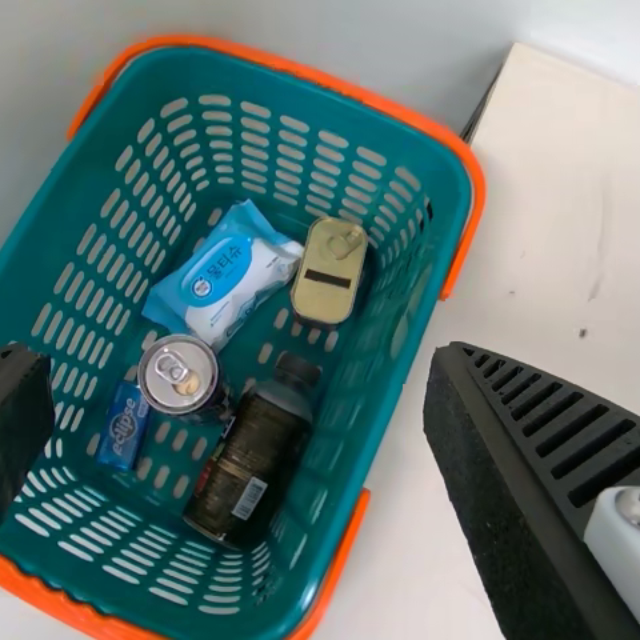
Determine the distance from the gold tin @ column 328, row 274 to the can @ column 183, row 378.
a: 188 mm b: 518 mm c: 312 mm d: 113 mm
a
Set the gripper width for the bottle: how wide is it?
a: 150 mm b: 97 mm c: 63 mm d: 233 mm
c
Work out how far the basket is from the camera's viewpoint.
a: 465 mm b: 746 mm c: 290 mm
c
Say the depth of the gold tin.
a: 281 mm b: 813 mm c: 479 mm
c
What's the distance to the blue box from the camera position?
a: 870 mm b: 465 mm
b
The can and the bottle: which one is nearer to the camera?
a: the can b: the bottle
a
